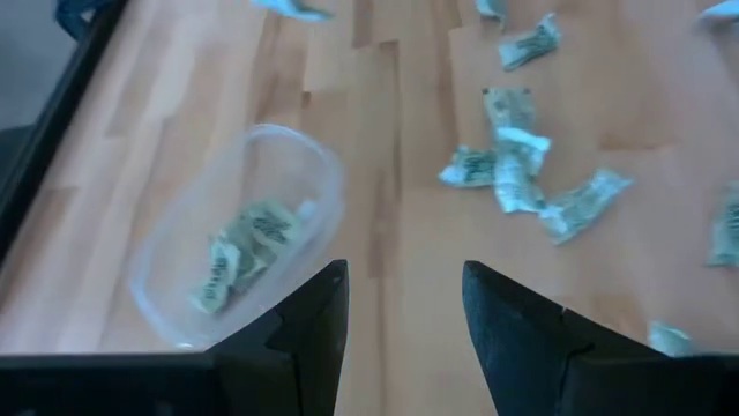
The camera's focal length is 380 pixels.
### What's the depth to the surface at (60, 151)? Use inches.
15

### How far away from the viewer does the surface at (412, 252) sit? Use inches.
10

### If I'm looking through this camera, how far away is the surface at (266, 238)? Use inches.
10

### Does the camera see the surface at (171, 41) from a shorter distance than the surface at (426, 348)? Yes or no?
no

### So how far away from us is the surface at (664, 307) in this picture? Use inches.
8

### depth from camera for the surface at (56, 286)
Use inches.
12

